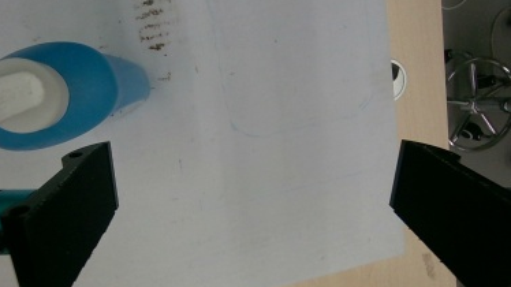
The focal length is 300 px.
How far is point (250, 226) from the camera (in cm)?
35.6
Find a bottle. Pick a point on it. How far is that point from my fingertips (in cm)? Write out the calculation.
Where the fingertips would meet: at (244, 150), depth ≈ 11.2 cm
Bottle: at (48, 96), depth ≈ 12.5 cm
Ahead = object depth − fingertip depth = 12.5 − 11.2 = 1.3 cm
Right of the fingertips ≈ -8.2 cm
Down from the fingertips ≈ -2.2 cm
Straight-line distance = √(ahead² + right² + down²) = √(1.3² + (-8.2)² + (-2.2)²) = 8.6 cm
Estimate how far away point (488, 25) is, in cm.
112.3
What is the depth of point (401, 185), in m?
0.094
